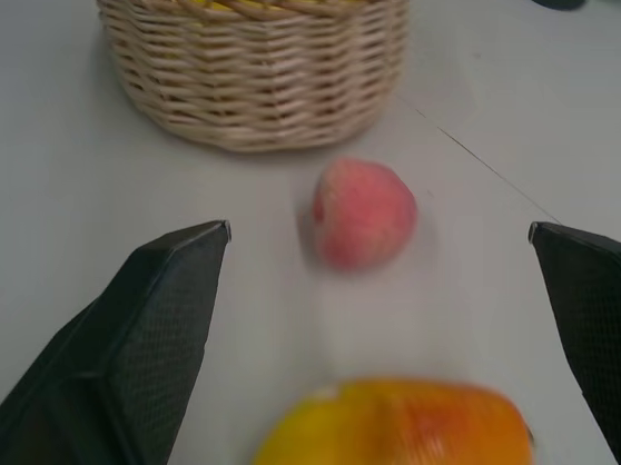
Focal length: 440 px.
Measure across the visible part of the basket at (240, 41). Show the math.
Real span ≈ 16.7 cm
Edge pixels: (110, 41), (404, 41)
Span in the image = 404 - 110 = 294 px
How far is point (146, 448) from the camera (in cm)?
6.3
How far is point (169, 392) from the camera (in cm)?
7.1
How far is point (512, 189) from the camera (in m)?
0.29
